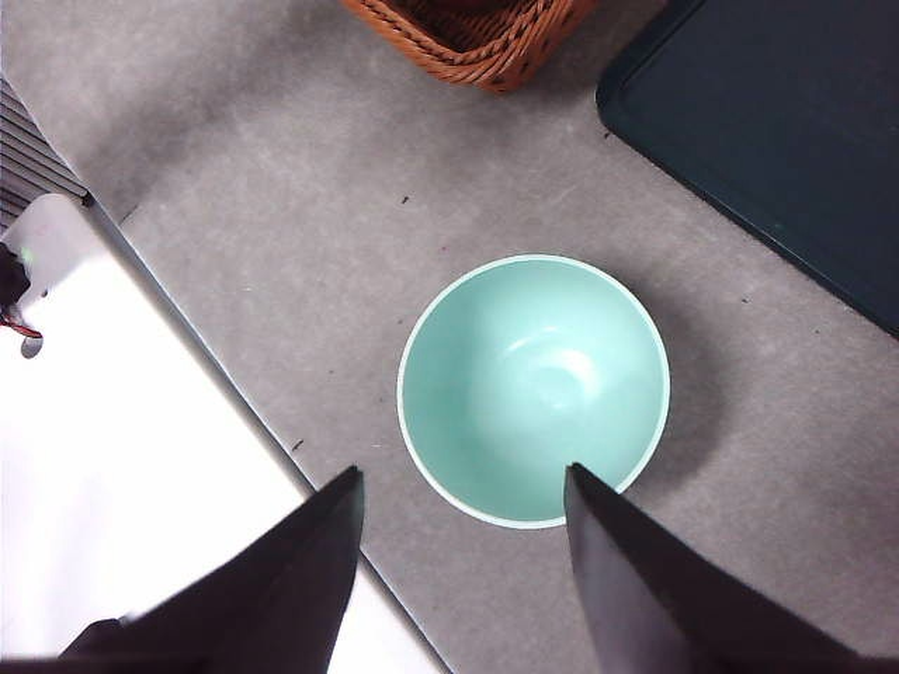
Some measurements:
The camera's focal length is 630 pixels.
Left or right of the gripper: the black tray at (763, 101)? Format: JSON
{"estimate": "right"}
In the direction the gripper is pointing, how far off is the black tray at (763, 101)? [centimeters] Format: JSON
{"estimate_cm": 24.5}
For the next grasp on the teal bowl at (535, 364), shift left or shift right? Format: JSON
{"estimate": "right"}
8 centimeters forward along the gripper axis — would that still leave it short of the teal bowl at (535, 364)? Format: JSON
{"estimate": true}
